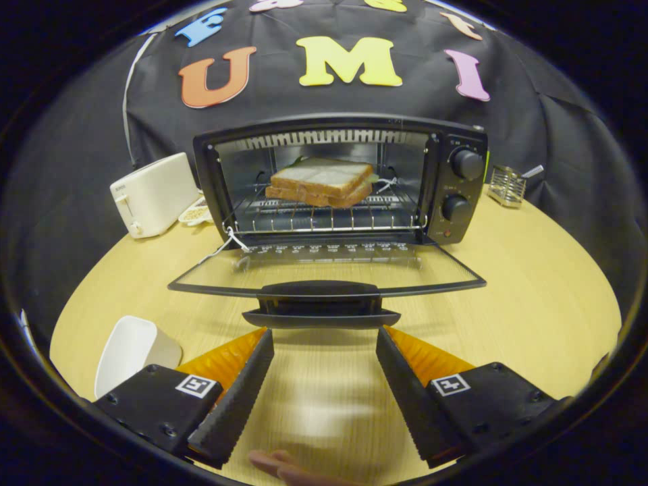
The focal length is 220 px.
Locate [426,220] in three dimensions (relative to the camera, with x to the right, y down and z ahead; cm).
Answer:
(12.4, -3.2, 24.7)

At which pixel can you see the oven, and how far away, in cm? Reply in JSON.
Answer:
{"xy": [339, 179], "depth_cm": 22.9}

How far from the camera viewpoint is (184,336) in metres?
0.18

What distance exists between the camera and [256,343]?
118 millimetres

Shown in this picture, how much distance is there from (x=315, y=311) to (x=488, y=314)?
195 mm

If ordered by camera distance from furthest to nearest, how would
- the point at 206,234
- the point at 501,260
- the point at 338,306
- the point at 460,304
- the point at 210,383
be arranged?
the point at 206,234 → the point at 501,260 → the point at 460,304 → the point at 338,306 → the point at 210,383

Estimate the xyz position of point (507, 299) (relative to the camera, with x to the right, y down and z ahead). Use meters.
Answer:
(0.228, 0.077, 0.194)

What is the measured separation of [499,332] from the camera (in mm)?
158

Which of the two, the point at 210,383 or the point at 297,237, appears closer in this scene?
the point at 210,383

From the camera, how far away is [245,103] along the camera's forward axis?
1.816 ft

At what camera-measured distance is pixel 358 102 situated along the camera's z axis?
55.4 centimetres

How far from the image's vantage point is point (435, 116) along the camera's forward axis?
21.66 inches

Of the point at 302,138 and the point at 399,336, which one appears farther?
the point at 302,138

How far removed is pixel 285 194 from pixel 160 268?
0.821ft

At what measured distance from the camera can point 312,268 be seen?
27.3 centimetres

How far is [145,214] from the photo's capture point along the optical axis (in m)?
0.34

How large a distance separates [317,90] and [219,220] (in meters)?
0.60

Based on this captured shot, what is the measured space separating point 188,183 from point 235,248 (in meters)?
0.35
